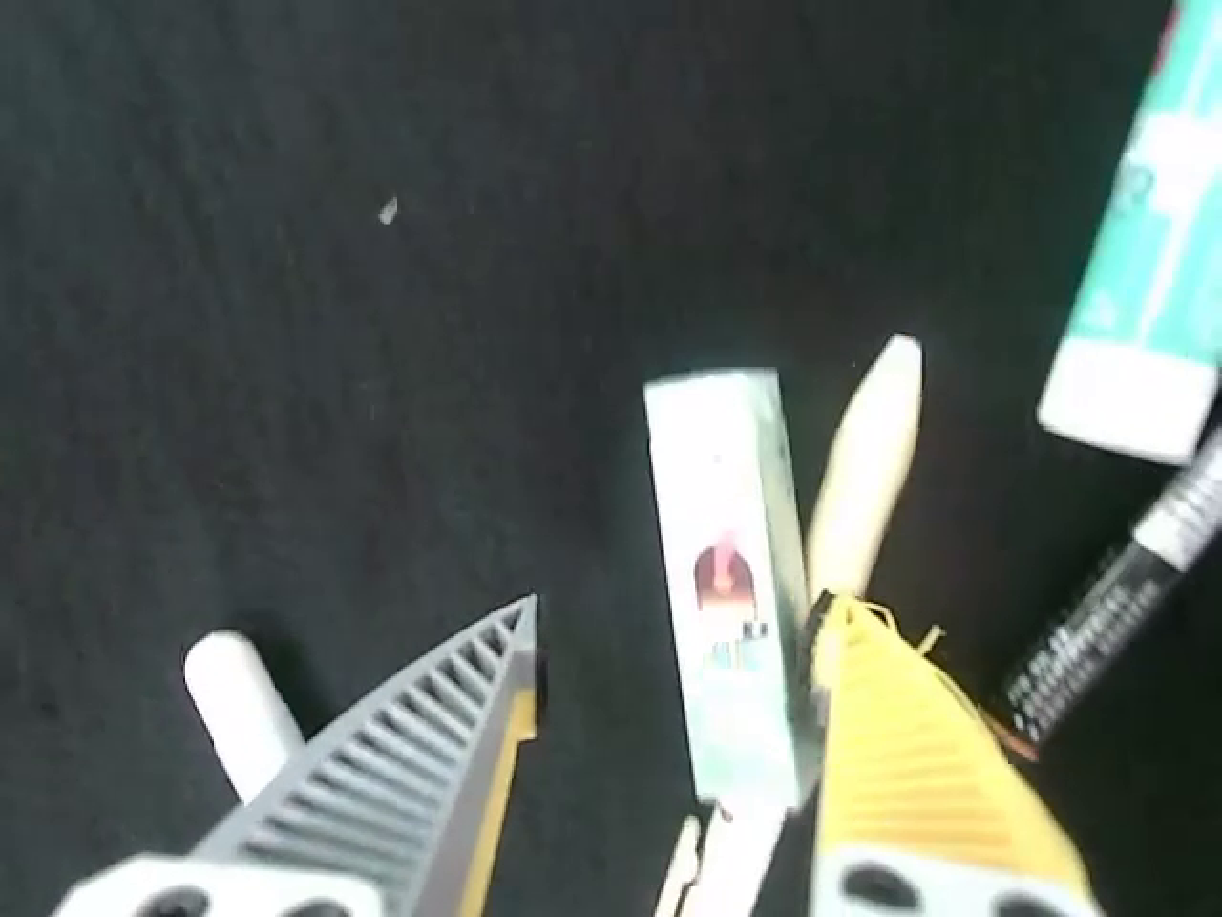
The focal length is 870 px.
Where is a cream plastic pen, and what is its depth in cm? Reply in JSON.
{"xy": [863, 449], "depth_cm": 13.6}
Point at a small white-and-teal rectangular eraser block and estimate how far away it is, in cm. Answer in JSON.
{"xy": [722, 554], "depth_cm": 13.1}
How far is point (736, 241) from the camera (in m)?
0.132
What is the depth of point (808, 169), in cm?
12.9
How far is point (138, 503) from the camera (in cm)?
14.5
